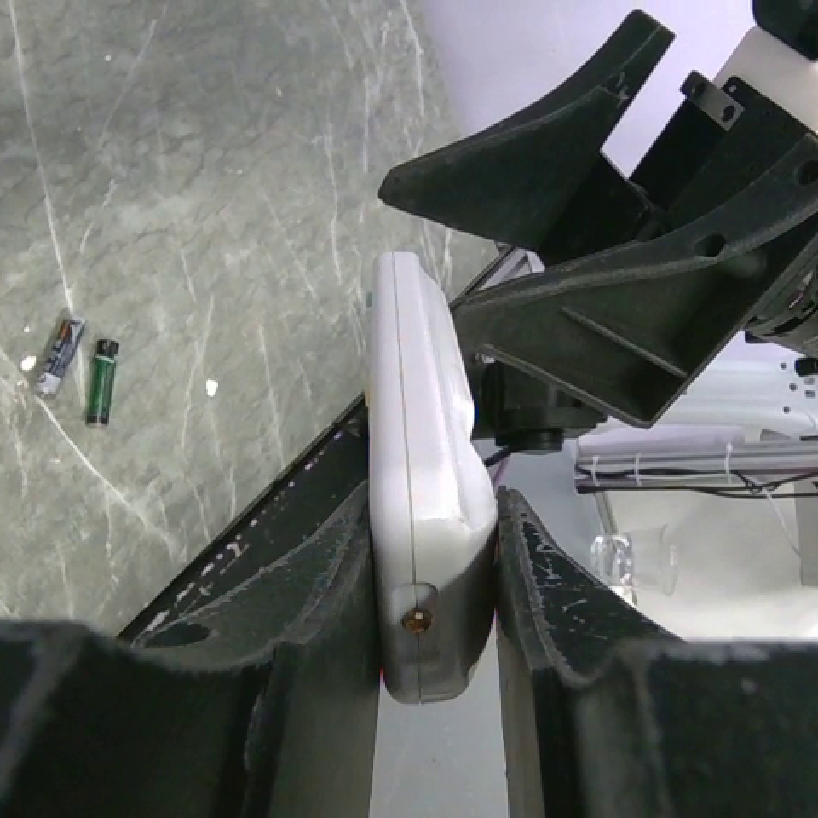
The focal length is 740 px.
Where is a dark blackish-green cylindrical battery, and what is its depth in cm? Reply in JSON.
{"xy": [104, 358], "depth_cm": 36.1}
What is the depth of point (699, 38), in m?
0.659
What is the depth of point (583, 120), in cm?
27.8
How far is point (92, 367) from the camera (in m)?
0.361
